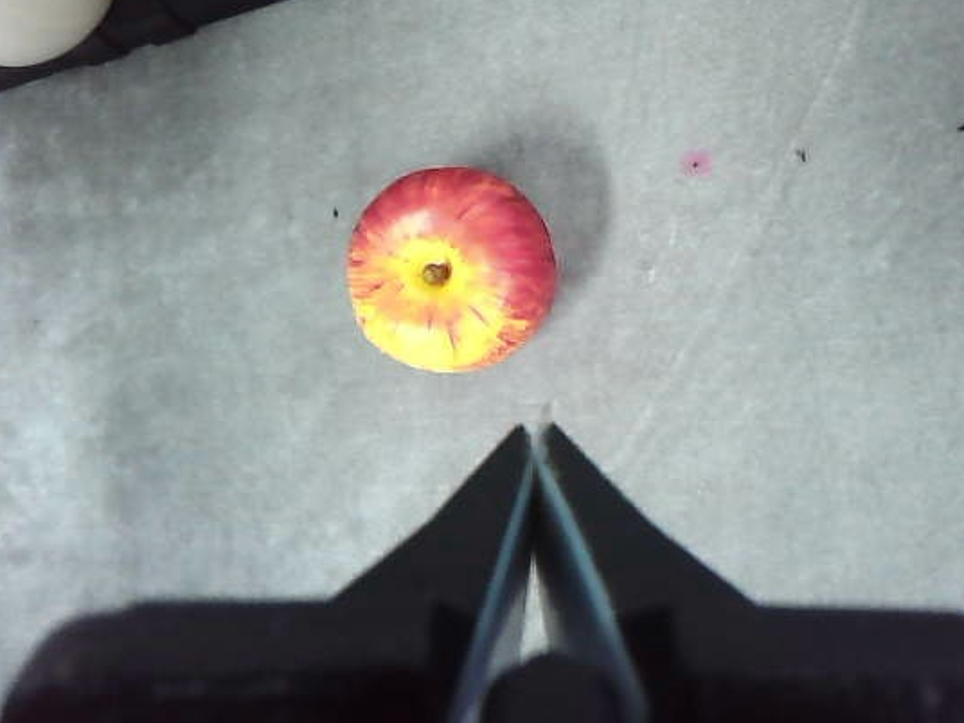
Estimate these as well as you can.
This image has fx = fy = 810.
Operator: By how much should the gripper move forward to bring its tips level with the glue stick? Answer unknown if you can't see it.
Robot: unknown
Operator: How far does the apple at pixel (450, 267) sit to either side of the jaws? Answer unknown if you can't see it.
Robot: Left: 3.0 centimetres
